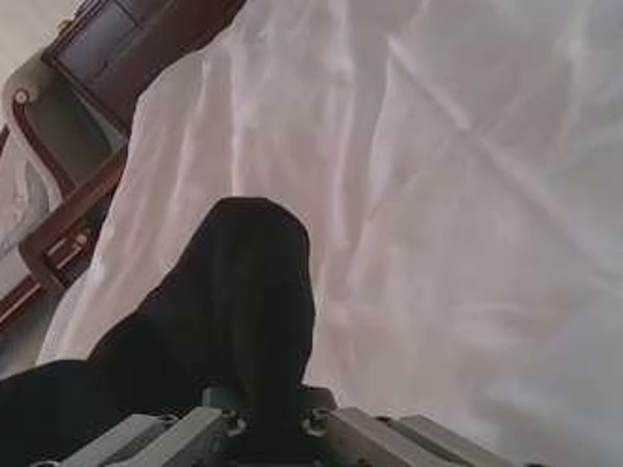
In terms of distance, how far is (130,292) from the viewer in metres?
0.710

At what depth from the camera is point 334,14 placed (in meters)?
0.952

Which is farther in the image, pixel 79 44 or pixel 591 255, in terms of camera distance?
pixel 79 44

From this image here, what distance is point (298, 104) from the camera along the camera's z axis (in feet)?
2.609

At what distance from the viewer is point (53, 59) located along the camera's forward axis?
9.840 feet

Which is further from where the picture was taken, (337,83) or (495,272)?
(337,83)

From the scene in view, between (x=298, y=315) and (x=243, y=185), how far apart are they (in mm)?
532

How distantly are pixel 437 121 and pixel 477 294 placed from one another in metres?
0.204

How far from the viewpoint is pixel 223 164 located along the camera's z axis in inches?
33.44

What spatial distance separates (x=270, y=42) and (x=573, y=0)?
2.101 ft

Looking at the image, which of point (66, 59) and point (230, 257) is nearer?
point (230, 257)

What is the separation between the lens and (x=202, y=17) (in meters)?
3.000

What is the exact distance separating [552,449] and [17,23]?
11.731ft

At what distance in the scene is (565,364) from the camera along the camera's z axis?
311mm

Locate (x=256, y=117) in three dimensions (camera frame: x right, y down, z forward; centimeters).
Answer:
(-6.5, -13.6, 86.9)

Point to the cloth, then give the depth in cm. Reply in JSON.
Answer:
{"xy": [221, 292], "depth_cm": 23.2}

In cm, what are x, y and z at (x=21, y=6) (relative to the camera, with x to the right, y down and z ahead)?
(-135.6, -106.6, 333.2)

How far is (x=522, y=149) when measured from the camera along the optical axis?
17.09 inches
